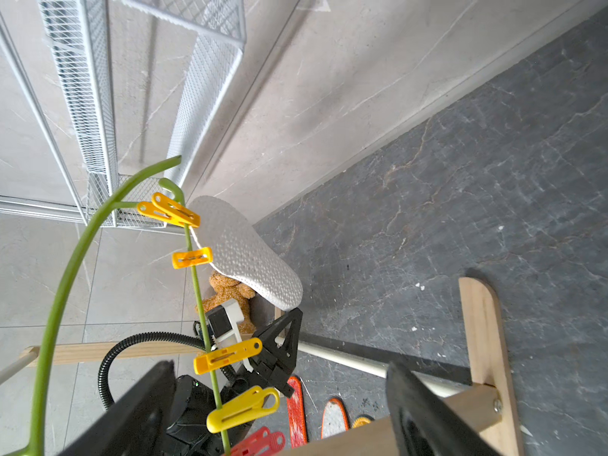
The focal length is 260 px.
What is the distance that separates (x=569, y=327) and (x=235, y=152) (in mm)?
484

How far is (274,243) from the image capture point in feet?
2.272

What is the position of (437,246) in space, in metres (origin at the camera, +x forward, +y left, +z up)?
(0.337, -0.166, -0.022)

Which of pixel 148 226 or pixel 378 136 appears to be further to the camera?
pixel 148 226

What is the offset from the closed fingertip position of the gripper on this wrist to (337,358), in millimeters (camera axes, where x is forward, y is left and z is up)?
(340, -61, -154)

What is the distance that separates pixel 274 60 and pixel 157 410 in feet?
1.121

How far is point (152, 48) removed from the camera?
0.286 m

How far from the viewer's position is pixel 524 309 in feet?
0.867

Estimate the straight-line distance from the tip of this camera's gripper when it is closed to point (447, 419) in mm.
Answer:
51

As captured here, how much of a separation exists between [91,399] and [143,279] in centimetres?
30.7

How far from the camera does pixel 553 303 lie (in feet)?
0.817

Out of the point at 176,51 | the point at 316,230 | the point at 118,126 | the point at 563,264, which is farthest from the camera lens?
the point at 316,230

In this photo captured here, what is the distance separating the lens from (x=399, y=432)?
0.289 feet

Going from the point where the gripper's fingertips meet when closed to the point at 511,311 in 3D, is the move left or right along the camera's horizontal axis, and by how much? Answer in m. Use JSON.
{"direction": "right", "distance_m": 0.212}

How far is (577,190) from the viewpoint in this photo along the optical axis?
0.245m

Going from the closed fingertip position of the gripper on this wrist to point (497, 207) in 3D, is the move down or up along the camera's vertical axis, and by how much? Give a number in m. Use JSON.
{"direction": "up", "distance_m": 0.071}

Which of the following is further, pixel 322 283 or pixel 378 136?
pixel 322 283

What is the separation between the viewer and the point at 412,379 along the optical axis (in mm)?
83

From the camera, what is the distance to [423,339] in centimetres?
33.8

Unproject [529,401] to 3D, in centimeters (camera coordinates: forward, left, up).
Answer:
(25.4, -20.7, -14.9)

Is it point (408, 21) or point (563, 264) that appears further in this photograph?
point (408, 21)

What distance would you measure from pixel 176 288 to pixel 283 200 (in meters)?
0.456

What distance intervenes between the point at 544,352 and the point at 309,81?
0.370m

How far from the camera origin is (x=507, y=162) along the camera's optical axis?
0.948ft

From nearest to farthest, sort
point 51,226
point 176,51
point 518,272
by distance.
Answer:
point 518,272 → point 176,51 → point 51,226

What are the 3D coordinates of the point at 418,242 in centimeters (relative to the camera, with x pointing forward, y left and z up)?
(35.9, -15.3, -1.8)

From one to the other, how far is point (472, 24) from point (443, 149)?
12.2 centimetres
